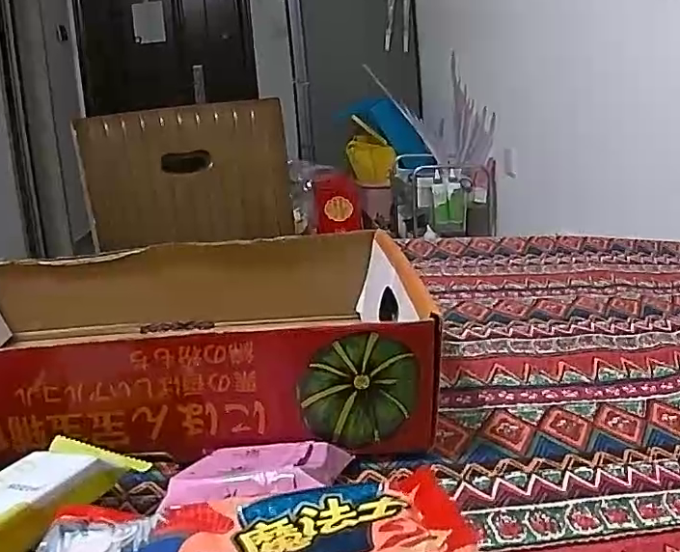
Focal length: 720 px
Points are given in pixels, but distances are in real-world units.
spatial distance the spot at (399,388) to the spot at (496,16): 1.9 metres
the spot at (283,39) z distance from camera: 4.7 metres
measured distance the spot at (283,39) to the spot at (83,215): 1.8 metres
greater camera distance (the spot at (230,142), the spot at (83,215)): the spot at (83,215)
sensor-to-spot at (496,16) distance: 2.0 metres
